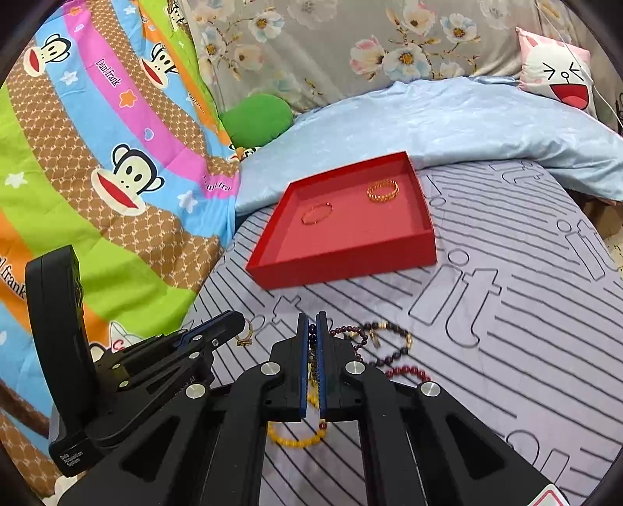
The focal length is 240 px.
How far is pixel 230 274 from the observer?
1.364ft

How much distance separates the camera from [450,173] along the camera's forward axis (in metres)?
0.356

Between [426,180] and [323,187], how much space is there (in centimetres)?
20.1

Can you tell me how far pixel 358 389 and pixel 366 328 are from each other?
0.169m

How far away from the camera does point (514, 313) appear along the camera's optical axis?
16.6 centimetres

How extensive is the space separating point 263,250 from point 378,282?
0.180 metres

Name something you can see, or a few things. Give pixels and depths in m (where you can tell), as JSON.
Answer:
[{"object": "dark red bead strand", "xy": [352, 334]}, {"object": "gold chain bracelet", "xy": [384, 190]}, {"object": "thin gold bangle", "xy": [316, 213]}, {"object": "ring", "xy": [246, 339]}, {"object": "yellow bead bracelet", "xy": [295, 443]}, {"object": "red tray", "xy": [350, 268], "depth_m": 0.278}]

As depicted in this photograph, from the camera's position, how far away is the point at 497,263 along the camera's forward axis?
0.209m

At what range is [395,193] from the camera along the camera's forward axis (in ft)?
1.223

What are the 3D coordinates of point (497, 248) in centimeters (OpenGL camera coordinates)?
(21.6, 1.6, -22.1)

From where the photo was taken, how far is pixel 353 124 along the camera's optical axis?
0.670 meters

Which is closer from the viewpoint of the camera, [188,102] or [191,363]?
[191,363]

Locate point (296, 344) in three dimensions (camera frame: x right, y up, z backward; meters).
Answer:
(-0.007, -0.034, -0.096)

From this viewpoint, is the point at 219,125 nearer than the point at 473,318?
No

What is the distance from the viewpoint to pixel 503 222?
238 millimetres

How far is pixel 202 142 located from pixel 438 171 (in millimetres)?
699

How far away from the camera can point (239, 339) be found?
30.0 centimetres

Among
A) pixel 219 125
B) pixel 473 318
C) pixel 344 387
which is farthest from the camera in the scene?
pixel 219 125
